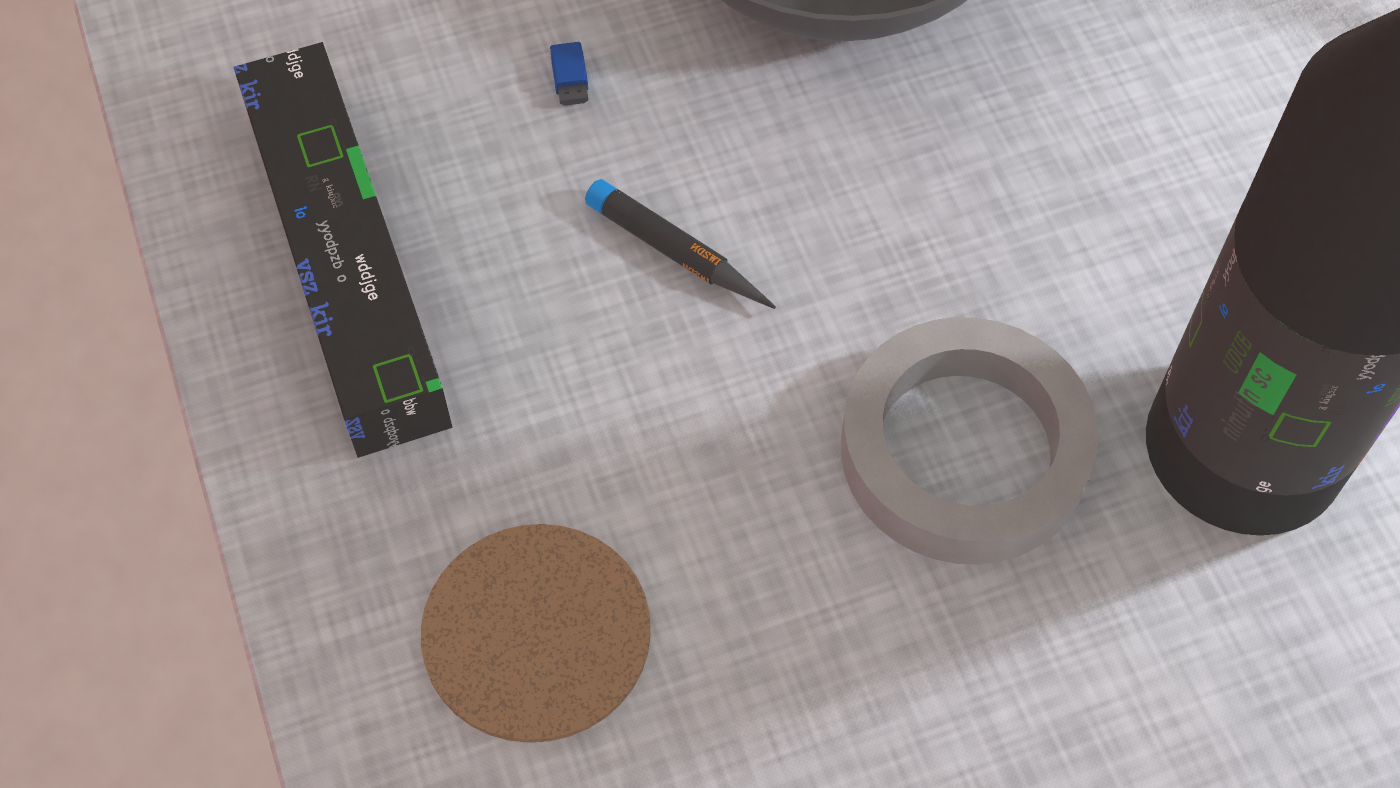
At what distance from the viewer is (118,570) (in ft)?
5.740

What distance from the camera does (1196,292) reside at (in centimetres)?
85.7

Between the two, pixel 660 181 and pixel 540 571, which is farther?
pixel 660 181

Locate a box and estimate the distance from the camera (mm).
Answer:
(343,251), 822 mm

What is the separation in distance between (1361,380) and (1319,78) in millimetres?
125

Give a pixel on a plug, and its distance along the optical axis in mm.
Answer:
[569, 73], 905 mm

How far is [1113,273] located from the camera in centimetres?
86.2

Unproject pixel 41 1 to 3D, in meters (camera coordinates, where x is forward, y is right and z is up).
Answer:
(2.084, -0.740, 0.441)

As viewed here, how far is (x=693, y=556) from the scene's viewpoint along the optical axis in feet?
2.601

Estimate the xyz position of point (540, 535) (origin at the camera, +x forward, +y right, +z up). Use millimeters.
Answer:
(793, -68, -61)

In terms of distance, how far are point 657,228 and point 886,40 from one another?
16.7 cm

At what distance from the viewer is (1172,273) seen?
862 mm

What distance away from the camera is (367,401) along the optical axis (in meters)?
0.786

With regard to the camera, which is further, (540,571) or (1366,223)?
(540,571)

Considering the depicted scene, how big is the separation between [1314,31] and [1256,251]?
0.319 meters

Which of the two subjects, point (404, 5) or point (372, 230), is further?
point (404, 5)

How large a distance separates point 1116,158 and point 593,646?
1.152ft

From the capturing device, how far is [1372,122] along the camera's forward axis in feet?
1.930

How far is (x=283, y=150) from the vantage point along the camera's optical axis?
0.849 metres
